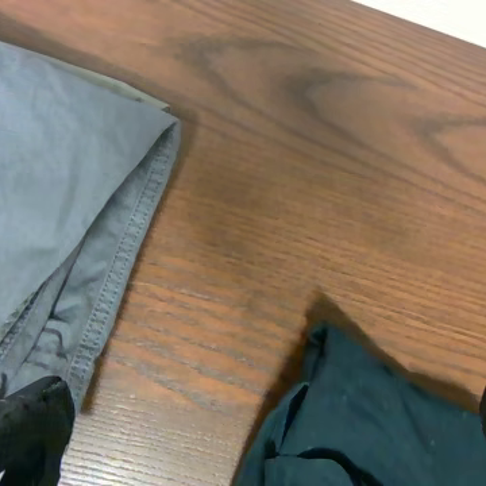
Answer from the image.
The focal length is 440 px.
Looking at the image, is the black fabric located at column 358, row 429 situated on the gripper's left or right? Answer in a sentence.

To line up with the black fabric located at column 358, row 429, the gripper must shift right.

How much farther forward along the tool axis is the black fabric located at column 358, row 429 than the fingertips? Answer in a sentence.

The forward offset of the black fabric located at column 358, row 429 from the gripper's fingertips along the tool axis is 5.6in.

